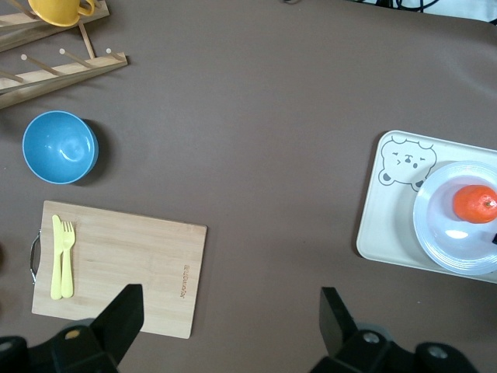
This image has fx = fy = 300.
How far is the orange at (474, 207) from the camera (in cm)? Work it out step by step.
Real size ≈ 7.4 cm
Edges: (474, 185), (474, 223)
Size in pixels = 223 − 185 = 38 px
Depth = focal length × real size ÷ size in pixels = 300 × 7.4 ÷ 38 = 58.4 cm
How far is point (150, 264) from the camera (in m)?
0.61
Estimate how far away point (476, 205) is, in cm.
56.2
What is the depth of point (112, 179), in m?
0.61
